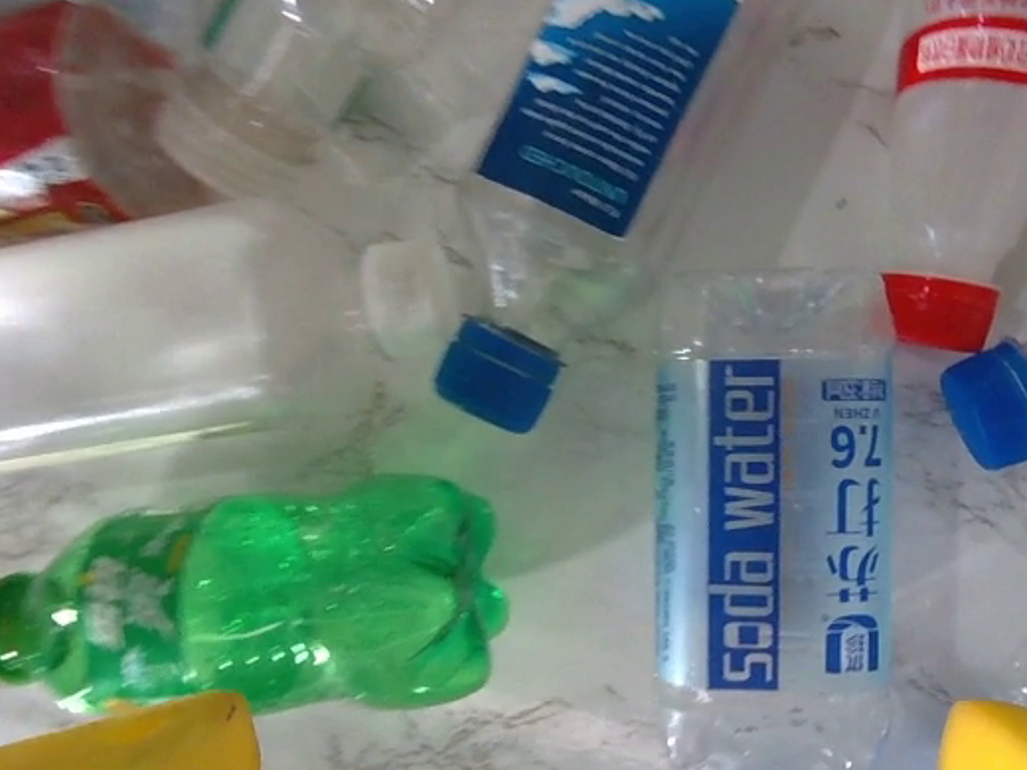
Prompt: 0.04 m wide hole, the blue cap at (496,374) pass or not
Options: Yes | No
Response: Yes

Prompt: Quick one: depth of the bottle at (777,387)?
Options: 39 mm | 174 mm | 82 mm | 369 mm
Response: 174 mm

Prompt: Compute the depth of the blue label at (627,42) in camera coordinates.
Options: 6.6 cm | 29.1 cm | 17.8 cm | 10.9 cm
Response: 17.8 cm

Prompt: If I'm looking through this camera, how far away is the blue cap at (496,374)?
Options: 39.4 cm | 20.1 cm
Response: 20.1 cm

